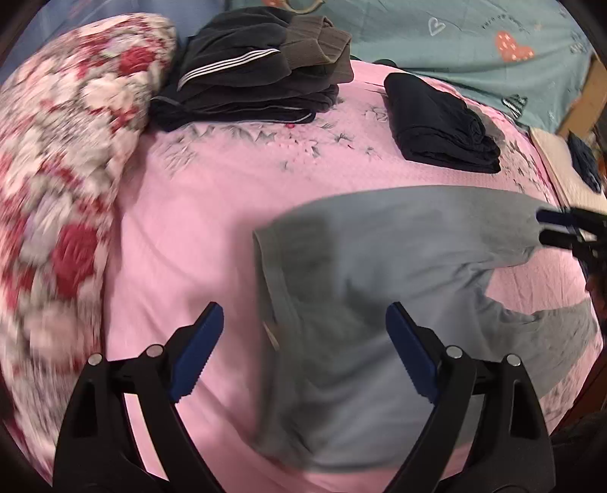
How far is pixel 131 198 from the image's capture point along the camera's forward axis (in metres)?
0.23

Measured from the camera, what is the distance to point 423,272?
0.23 meters

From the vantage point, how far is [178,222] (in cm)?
22.6

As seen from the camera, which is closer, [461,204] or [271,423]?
[271,423]

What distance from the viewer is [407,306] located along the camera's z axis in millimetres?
206

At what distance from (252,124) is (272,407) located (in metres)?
0.33

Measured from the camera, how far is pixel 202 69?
0.19 m

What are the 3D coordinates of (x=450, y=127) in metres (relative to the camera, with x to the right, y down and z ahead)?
(0.224, -0.174, 0.272)

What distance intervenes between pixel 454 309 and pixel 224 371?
236 millimetres

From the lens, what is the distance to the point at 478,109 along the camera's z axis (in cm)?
30.6

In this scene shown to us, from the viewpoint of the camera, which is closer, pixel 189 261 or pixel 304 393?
pixel 304 393

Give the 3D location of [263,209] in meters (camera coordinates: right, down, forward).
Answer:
(-0.042, -0.034, 0.242)

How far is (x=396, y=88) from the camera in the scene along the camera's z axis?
295 mm

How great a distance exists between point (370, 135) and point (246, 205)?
0.21 meters

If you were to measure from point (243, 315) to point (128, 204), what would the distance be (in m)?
0.20

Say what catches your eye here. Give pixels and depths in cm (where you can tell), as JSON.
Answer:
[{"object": "teal blanket", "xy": [474, 38]}, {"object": "folded black garment", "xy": [443, 124], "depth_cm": 27.1}, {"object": "pink bed sheet", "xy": [197, 212], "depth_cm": 23.2}, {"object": "red-and-white floral quilt", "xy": [64, 170]}]

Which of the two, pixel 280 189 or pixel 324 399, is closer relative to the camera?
pixel 324 399

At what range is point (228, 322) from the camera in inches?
7.46
